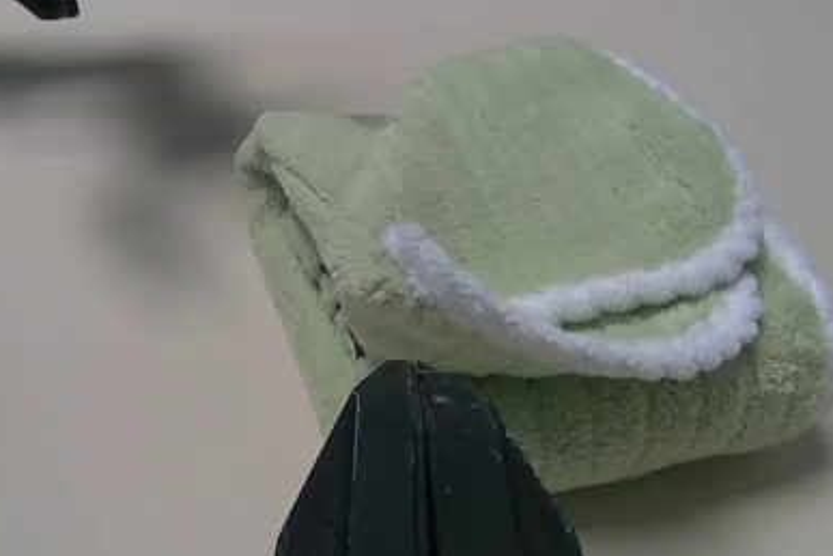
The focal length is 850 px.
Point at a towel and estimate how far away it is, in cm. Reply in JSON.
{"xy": [545, 233], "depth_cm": 20.2}
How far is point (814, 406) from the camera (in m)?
0.202
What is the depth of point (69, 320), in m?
0.259
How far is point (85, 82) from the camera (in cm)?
37.9
